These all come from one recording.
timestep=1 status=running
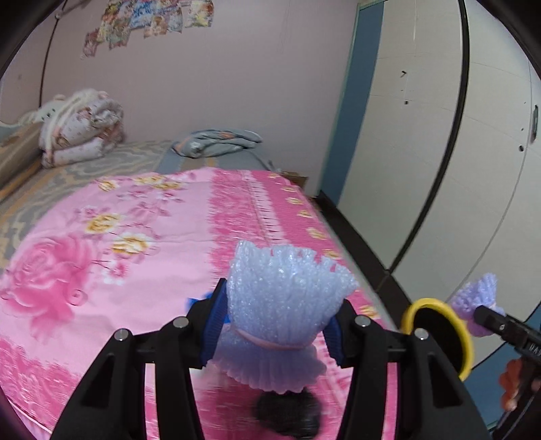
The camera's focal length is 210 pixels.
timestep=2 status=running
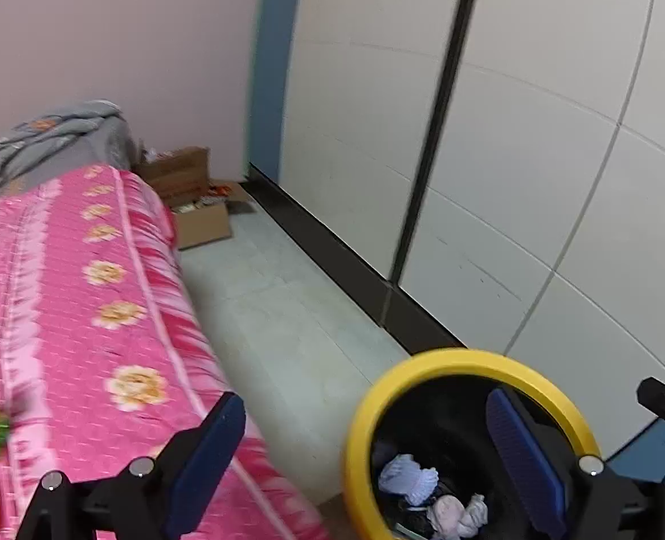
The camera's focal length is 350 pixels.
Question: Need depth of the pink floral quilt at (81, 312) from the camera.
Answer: 285 millimetres

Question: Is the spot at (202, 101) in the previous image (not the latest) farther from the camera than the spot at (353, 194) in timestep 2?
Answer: yes

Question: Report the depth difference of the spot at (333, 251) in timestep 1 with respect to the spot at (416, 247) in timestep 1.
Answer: -379 millimetres

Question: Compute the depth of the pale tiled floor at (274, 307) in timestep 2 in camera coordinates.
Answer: 1168 millimetres

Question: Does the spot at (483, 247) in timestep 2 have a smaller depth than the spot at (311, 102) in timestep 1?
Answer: yes

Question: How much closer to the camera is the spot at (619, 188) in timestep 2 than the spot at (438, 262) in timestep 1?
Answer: 297 millimetres

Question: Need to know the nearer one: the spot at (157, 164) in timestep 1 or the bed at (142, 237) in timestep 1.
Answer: the bed at (142, 237) in timestep 1

